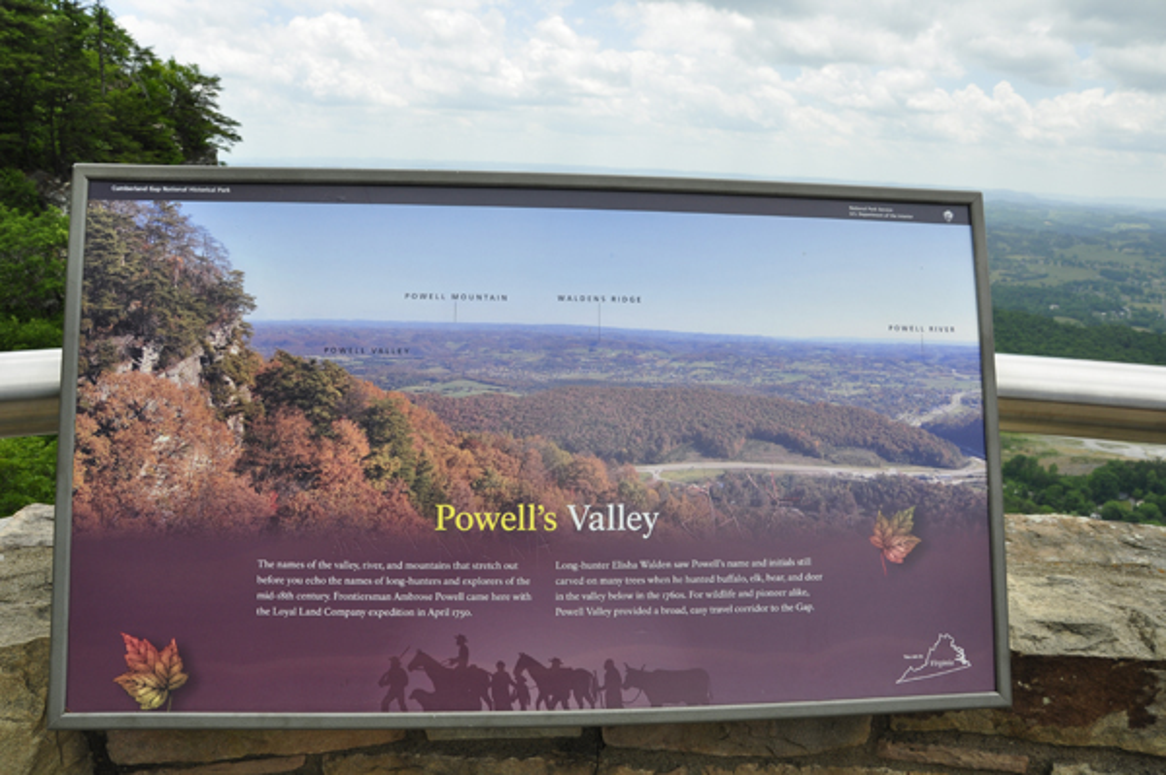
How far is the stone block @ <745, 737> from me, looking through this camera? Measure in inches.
39.3 in.
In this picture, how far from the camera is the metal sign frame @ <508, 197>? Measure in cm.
88.5 cm.
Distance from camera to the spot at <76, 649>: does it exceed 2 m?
No.
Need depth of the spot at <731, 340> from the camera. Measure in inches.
35.4 in.
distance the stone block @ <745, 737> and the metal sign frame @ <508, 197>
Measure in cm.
63.7 cm.
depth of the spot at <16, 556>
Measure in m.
1.064 m.
